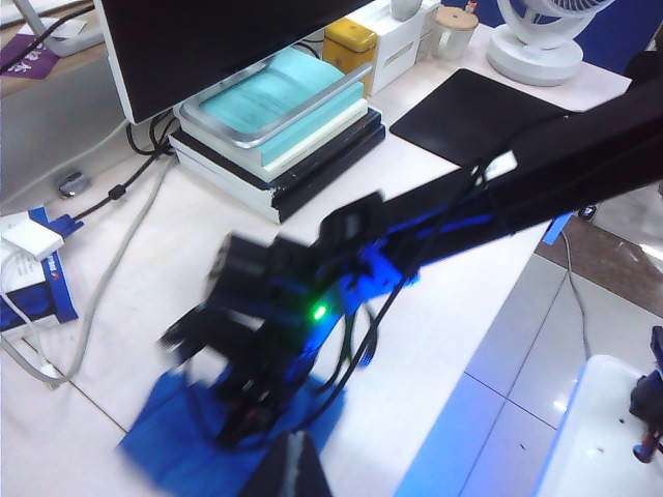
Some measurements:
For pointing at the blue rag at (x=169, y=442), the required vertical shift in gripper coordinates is down.
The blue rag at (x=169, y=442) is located 43.0 centimeters from the end effector's fingertips.
